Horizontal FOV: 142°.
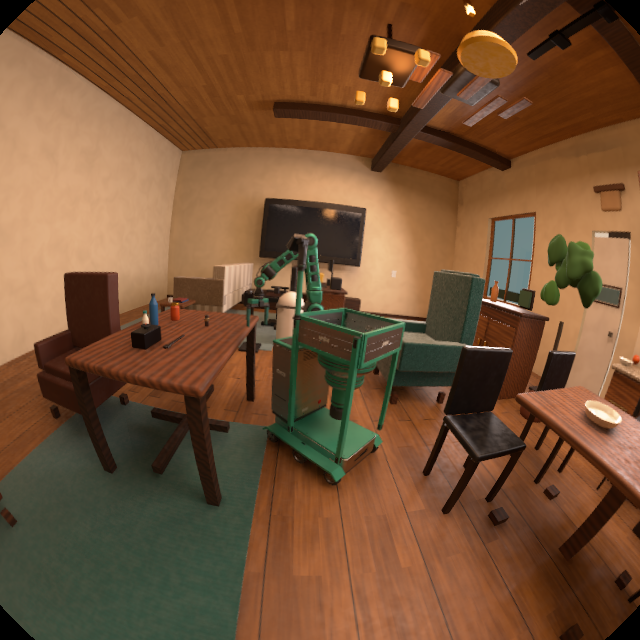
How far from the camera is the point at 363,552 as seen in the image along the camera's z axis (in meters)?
0.903

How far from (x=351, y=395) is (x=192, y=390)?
724 mm

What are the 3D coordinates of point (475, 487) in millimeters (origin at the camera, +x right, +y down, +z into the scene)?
(1073, 1155, 1291)

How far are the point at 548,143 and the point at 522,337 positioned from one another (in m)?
3.941

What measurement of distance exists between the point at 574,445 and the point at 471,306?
1.765 metres

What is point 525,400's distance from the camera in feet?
3.253

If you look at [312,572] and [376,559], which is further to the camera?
[376,559]

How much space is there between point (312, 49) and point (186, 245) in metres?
5.656

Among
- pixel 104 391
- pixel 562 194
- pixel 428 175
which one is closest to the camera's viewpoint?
pixel 104 391

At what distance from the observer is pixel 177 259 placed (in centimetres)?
626.9

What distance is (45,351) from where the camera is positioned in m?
1.191

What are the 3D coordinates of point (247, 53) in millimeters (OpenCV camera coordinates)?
(-1005, -3693, 2099)

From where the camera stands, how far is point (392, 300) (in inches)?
269.28

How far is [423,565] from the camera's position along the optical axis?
78.8 cm

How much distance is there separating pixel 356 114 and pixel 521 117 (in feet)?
9.639

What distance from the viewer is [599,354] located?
2095 millimetres

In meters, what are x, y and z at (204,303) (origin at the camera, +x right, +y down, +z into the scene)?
(-1.916, -0.274, 3.988)

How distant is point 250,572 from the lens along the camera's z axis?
0.736 metres

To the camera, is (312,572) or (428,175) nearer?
(312,572)

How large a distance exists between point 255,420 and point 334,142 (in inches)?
240.52

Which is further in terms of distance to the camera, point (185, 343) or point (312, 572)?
point (185, 343)

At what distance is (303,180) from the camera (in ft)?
19.636

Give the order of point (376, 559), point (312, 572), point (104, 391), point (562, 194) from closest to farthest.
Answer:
point (312, 572)
point (376, 559)
point (104, 391)
point (562, 194)
